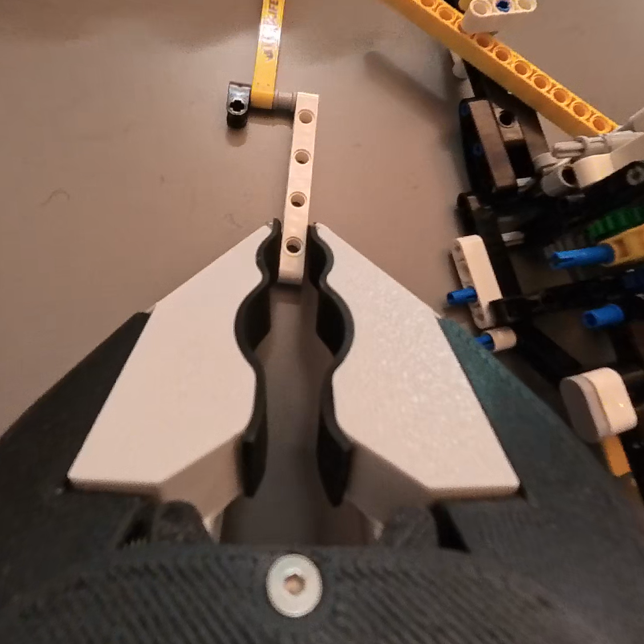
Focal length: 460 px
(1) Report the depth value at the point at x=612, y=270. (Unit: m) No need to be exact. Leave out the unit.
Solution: 0.14
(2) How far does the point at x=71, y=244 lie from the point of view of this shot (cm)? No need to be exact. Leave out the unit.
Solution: 14
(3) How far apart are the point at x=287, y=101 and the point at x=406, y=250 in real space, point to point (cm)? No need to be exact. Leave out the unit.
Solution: 7
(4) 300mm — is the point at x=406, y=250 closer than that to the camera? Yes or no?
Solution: yes
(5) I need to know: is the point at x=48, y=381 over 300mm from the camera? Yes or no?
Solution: no
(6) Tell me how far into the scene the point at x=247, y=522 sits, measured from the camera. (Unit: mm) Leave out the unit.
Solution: 139
